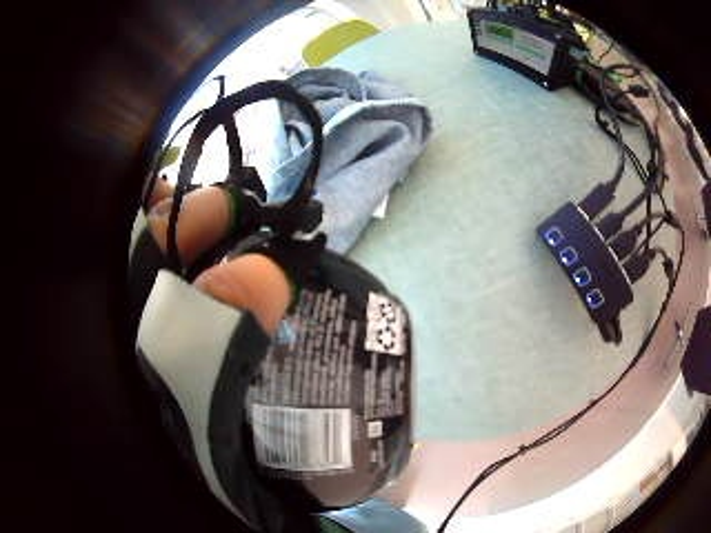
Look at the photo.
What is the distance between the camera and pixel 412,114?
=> The depth is 115 millimeters.
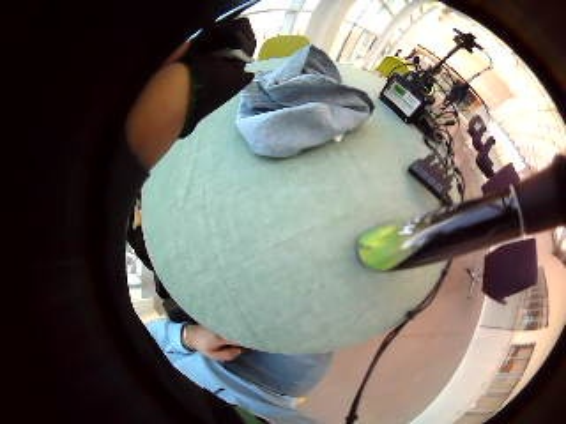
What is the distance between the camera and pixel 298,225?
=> The depth is 175 millimeters.
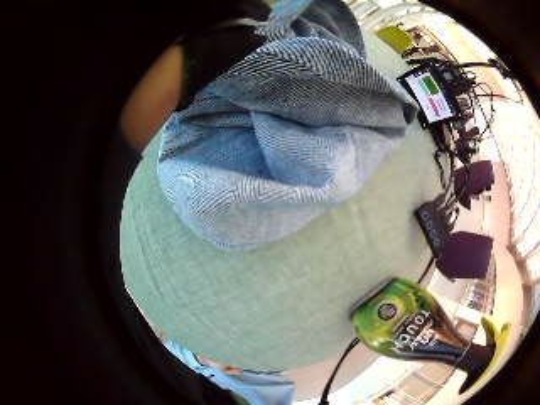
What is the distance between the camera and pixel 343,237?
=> The depth is 146 millimeters.
